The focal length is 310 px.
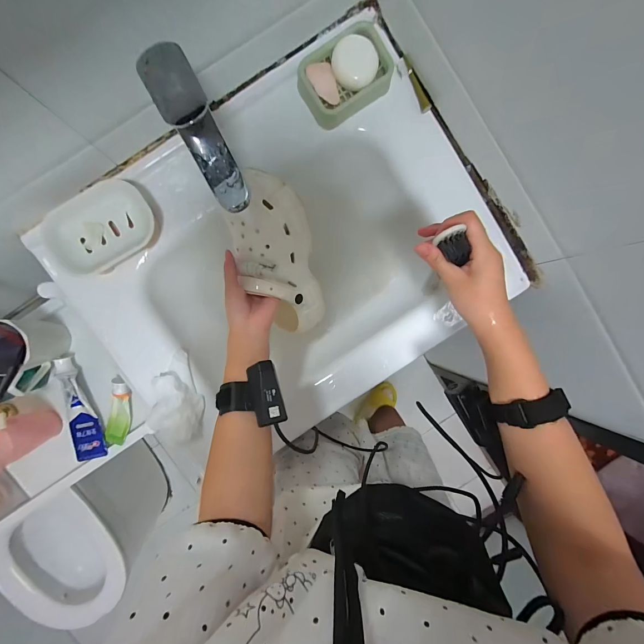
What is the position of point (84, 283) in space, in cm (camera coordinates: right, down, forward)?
(-34.1, -5.3, 44.6)

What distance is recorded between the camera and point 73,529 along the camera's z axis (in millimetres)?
897

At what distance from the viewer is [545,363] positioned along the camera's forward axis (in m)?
0.554

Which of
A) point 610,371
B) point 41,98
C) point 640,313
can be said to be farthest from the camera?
point 610,371

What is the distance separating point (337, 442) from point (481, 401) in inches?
13.64

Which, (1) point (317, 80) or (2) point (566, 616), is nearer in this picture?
(2) point (566, 616)

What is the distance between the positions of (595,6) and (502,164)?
0.488 ft

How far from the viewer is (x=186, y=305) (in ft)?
1.637

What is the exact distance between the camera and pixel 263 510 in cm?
31.7

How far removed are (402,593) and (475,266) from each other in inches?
11.19

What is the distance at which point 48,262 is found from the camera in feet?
1.475

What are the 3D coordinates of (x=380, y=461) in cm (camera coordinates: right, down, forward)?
(10.3, 24.9, 53.7)

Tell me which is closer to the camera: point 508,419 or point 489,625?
point 489,625

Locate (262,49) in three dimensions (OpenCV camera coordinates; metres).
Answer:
(-0.081, -0.364, 0.439)

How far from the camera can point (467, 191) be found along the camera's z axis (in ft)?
1.623

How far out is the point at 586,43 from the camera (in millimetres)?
329

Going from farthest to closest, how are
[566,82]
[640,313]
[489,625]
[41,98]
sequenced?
1. [640,313]
2. [566,82]
3. [41,98]
4. [489,625]

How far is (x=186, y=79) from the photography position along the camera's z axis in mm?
281

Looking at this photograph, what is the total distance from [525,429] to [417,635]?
19.7 cm

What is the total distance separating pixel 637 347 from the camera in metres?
0.434

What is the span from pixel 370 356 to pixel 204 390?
27.0 centimetres
